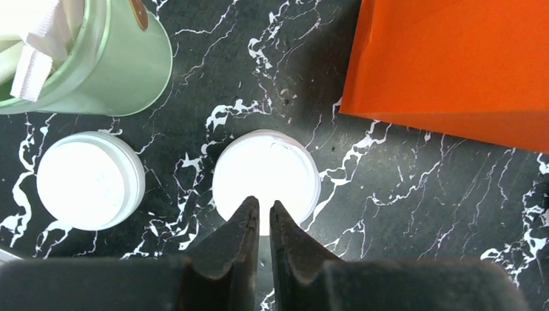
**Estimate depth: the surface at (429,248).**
Around 33.4 cm.

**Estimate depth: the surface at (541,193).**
Around 33.8 cm.

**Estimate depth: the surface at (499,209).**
Around 33.6 cm.

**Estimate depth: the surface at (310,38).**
Around 30.3 cm.

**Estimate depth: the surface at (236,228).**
Around 10.5 cm.

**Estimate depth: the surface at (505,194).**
Around 33.5 cm.

